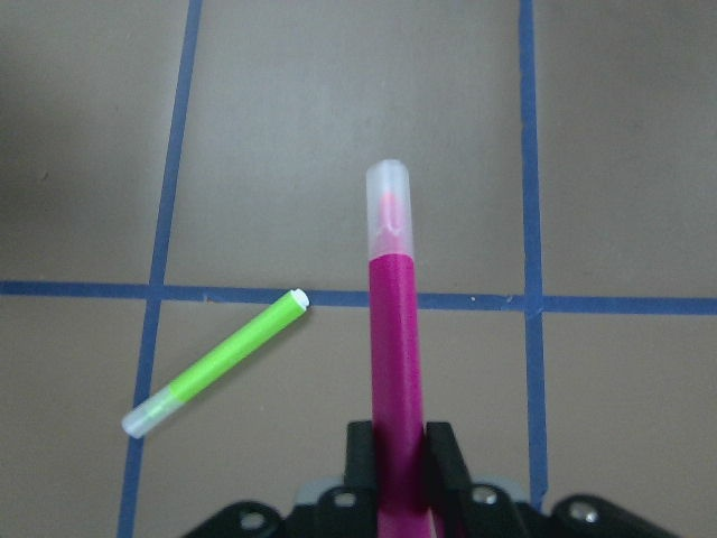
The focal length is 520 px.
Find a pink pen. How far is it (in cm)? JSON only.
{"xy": [392, 277], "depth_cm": 16.7}
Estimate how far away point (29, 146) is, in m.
0.380
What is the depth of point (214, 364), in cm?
31.3
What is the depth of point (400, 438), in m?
0.146
